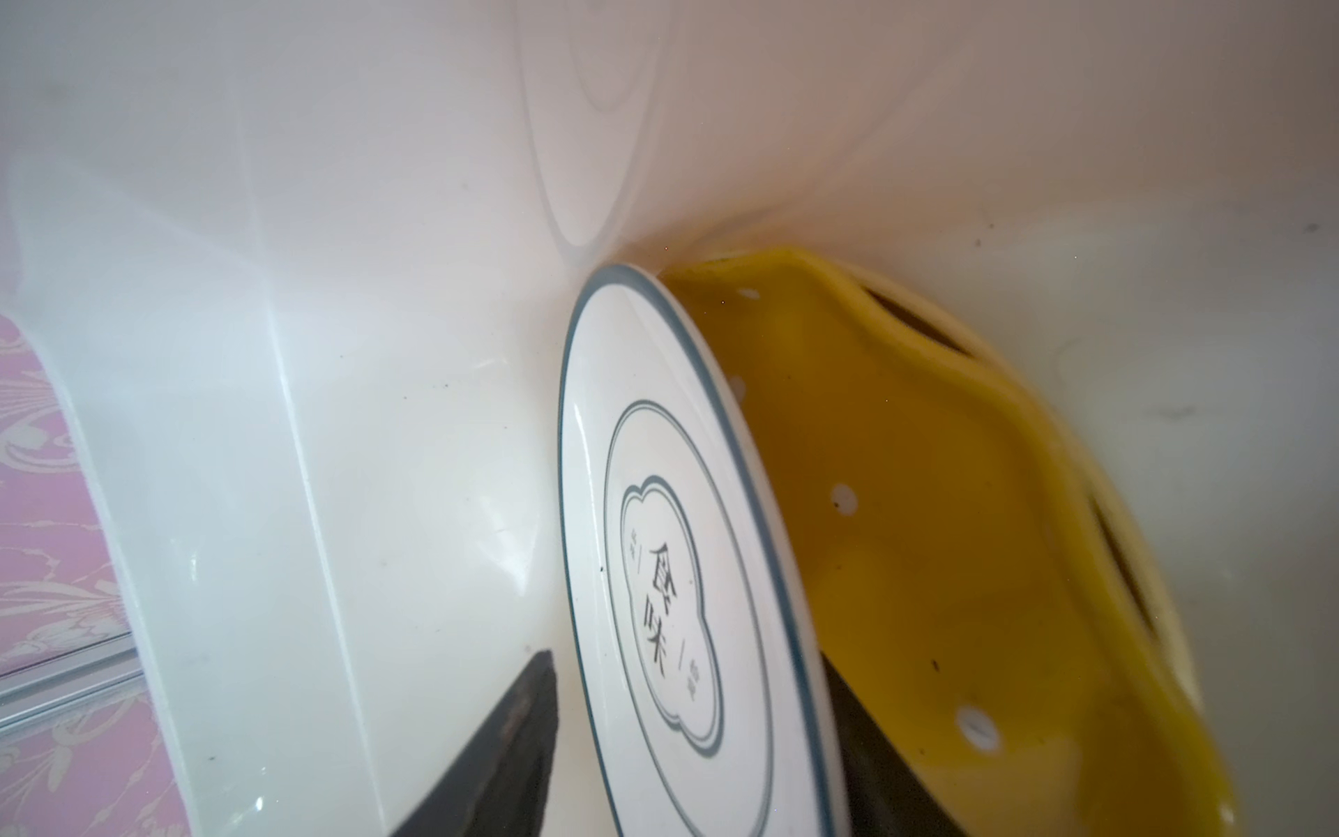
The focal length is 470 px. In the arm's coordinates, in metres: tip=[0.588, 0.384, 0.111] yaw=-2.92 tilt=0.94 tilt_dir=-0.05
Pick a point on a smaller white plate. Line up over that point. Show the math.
Smaller white plate: at (708, 707)
Where the gripper would land: (706, 652)
Offset right in the picture ≈ 0.001 m
Offset up in the picture ≈ -0.014 m
Picture right, in the arm's axes = (cos(yaw), sin(yaw)) = (cos(-2.92), sin(-2.92)) = (-0.976, -0.220)
Picture up, in the arm's axes = (-sin(yaw), cos(yaw)) = (0.220, -0.976)
Move = offset right × picture right + offset up × picture up = 0.001 × (-0.976, -0.220) + (-0.014) × (0.220, -0.976) = (-0.004, 0.013) m
Target = tip + move = (0.588, 0.384) + (-0.004, 0.013) = (0.584, 0.397) m
Length of the move = √((-0.004)² + 0.013²) = 0.014 m
Lined up to begin with (within 0.02 m)? 0.014 < 0.02, so yes
